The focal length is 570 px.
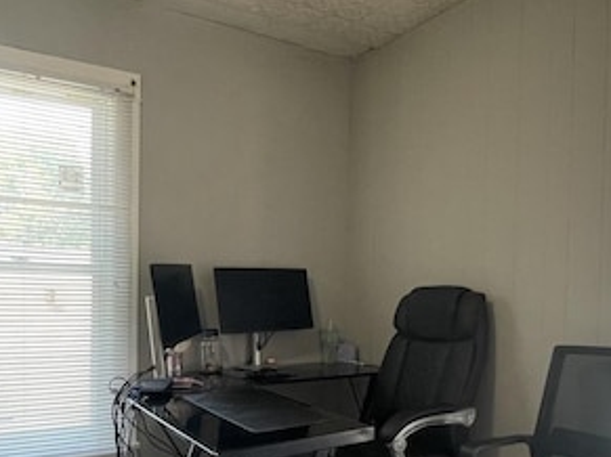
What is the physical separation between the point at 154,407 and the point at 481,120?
1.96m

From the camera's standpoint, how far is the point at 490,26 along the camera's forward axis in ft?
9.18

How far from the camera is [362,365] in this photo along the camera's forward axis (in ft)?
10.5

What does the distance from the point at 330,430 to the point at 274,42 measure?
247 centimetres

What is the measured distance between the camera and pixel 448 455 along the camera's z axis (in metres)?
2.33

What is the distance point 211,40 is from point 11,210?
1.39 meters

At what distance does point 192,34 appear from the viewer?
328cm

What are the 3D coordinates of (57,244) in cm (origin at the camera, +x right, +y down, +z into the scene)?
(-118, 10, 281)

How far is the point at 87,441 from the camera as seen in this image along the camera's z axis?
9.05 feet

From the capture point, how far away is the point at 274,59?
350cm

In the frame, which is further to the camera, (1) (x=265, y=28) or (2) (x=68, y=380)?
(1) (x=265, y=28)

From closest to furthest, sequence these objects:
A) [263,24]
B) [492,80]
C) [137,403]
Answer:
[137,403], [492,80], [263,24]

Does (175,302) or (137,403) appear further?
(175,302)

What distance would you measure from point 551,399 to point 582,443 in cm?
19

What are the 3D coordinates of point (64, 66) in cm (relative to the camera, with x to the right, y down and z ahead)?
(-114, -74, 292)

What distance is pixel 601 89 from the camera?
2254mm

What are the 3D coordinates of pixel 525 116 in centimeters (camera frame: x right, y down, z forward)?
(96, -47, 255)

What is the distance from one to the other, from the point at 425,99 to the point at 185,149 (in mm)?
1300

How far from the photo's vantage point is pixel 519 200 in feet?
8.31

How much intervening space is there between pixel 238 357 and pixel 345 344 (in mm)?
644

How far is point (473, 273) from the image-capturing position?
273 centimetres

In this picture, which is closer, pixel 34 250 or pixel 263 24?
pixel 34 250

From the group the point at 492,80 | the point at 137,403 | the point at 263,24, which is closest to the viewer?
the point at 137,403
